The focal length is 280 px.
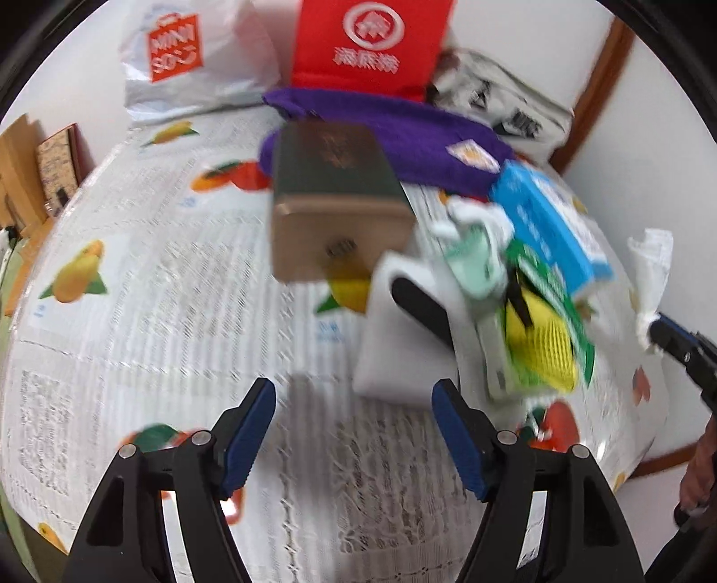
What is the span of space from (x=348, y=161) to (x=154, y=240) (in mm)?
156

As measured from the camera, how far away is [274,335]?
0.502ft

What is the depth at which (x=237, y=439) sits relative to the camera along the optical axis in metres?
0.072

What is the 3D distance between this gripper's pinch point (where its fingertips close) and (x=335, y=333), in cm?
3.9

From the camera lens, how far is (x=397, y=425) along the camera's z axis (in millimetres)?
142

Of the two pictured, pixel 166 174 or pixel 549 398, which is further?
pixel 166 174

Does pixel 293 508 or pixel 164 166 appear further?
pixel 164 166

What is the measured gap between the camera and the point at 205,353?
0.139 meters

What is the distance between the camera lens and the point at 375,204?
0.135 m

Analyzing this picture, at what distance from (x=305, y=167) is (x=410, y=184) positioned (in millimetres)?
151

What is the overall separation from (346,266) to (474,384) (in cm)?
10.3

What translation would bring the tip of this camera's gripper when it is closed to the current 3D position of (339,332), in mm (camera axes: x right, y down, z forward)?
(-8, -22, 32)

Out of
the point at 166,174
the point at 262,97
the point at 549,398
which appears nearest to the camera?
the point at 549,398

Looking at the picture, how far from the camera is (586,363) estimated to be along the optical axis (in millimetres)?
140

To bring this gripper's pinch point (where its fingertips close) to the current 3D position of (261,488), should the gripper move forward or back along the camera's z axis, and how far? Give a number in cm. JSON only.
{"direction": "back", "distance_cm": 1.9}

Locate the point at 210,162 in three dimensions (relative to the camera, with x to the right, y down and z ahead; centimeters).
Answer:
(-14.7, -15.4, 22.5)

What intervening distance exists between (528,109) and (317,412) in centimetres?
59.8

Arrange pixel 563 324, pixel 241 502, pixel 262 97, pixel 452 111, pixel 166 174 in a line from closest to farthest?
1. pixel 241 502
2. pixel 563 324
3. pixel 166 174
4. pixel 262 97
5. pixel 452 111

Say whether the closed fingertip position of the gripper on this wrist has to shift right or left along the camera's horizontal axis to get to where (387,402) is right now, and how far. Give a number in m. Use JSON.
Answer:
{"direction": "right", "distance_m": 0.019}

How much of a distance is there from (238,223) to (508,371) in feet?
0.686

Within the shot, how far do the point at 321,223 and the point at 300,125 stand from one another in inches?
4.13

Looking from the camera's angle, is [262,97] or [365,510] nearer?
[365,510]

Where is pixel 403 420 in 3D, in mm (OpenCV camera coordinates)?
(28, 61, 144)

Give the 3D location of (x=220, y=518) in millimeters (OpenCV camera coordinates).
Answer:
(-31, 48, 45)

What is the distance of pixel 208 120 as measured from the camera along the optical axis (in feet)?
0.901

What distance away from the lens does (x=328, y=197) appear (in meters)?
0.130

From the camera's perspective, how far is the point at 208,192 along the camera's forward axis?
0.203 metres
